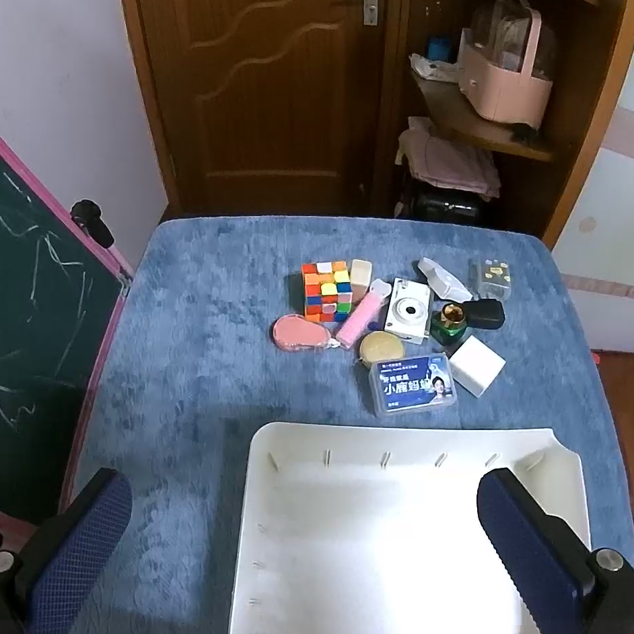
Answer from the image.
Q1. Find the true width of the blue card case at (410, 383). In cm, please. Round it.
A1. Around 6 cm, I'd say.

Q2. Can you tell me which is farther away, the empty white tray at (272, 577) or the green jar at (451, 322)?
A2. The farther one is the green jar.

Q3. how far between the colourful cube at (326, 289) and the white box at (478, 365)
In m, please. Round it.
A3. Estimated: 0.19 m.

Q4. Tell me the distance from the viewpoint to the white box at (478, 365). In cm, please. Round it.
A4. I'd estimate 44 cm.

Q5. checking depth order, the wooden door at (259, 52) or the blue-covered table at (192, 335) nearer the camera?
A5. the blue-covered table

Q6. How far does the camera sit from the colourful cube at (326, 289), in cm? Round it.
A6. 47 cm, roughly.

